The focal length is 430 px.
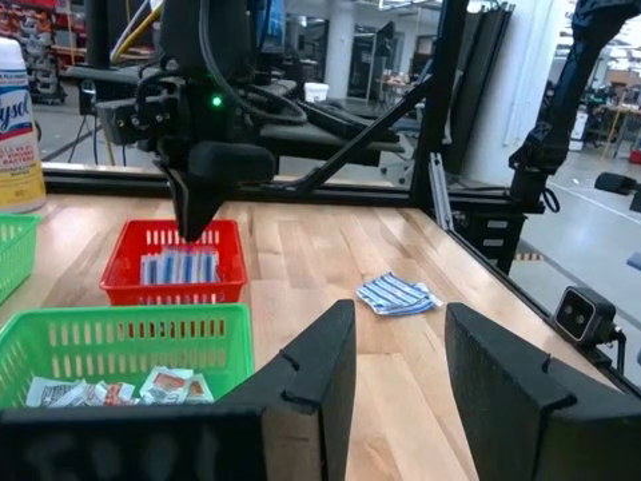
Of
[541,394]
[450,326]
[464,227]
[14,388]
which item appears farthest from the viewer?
[464,227]

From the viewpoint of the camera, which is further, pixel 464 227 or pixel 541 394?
pixel 464 227

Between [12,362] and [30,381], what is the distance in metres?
0.022

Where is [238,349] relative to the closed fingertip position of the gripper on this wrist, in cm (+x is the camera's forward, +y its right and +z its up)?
(21.2, -8.0, -5.9)

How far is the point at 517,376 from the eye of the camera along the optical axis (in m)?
0.065

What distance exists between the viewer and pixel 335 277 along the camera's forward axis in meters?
0.523

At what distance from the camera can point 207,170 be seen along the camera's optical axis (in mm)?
315

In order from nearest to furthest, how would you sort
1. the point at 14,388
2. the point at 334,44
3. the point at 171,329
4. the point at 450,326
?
the point at 450,326
the point at 14,388
the point at 171,329
the point at 334,44

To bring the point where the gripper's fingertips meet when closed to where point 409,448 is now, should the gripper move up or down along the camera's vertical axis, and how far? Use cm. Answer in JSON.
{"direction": "down", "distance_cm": 12.5}

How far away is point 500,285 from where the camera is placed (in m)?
0.523

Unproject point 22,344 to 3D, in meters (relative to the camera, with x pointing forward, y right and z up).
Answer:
(0.299, -0.192, -0.067)

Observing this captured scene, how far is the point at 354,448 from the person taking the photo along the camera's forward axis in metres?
0.293

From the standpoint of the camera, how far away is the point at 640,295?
1930mm

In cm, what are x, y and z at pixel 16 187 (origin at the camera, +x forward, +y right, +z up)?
(57.8, -37.6, 6.6)

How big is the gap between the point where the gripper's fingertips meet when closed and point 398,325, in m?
0.340

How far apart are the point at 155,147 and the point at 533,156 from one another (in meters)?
0.658

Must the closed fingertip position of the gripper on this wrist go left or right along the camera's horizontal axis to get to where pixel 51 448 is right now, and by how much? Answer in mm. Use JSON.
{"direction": "left", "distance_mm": 44}

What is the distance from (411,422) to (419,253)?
1.036 ft

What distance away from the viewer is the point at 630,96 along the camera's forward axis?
358.7 centimetres

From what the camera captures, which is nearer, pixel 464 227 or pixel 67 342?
pixel 67 342

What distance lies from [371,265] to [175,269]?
9.45 inches

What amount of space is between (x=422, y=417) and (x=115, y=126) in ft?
1.026

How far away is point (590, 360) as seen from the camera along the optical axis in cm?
39.1

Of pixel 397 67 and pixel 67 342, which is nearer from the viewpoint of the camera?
pixel 67 342

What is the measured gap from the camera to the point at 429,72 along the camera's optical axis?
0.689m

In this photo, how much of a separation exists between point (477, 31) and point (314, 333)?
135.50 inches

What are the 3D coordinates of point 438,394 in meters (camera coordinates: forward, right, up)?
(0.345, 0.097, -0.127)
